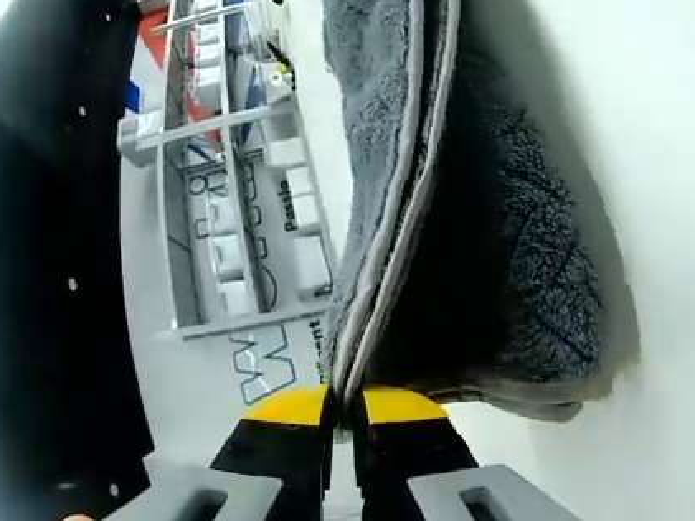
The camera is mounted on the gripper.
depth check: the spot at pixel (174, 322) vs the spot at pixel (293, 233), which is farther spot at pixel (293, 233)
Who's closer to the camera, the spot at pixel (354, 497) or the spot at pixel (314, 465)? spot at pixel (314, 465)
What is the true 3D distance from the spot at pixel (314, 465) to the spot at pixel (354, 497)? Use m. 2.76
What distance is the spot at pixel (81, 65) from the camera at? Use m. 2.40
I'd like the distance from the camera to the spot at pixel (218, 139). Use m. 2.89
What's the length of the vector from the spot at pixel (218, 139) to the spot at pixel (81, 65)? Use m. 1.87
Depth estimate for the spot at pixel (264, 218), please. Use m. 2.90
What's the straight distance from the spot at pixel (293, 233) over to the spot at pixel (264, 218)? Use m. 0.28
